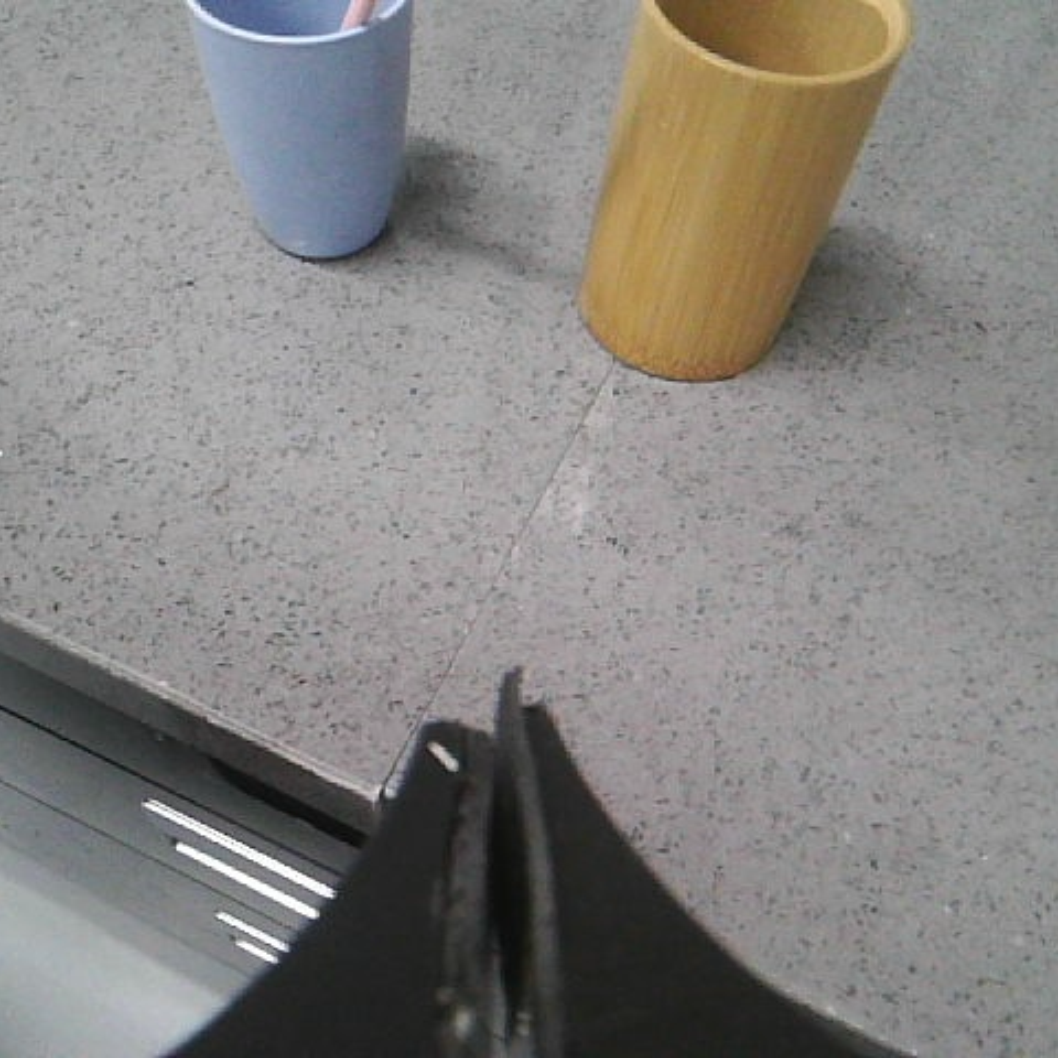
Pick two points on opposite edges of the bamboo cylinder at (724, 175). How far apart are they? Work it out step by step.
Real size: about 7.5 cm
Endpoints: (610, 152), (836, 199)
Size in pixels = sqrt((836 - 610)^2 + (199 - 152)^2) = 231 px
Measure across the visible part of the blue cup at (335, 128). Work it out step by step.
Real size: about 6.6 cm
Endpoints: (221, 128), (404, 128)
Size in pixels = 404 - 221 = 183 px
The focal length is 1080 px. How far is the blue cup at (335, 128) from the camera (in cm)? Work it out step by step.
Depth = focal length * real size / size in pixels = 1080 * 6.6 / 183 = 39.0 cm
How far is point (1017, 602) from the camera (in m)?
0.366
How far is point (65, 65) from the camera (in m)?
0.506
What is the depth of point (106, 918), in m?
1.097
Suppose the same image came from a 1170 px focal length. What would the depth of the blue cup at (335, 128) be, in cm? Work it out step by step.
Depth = focal length * real size / size in pixels = 1170 * 6.6 / 183 = 42.2 cm
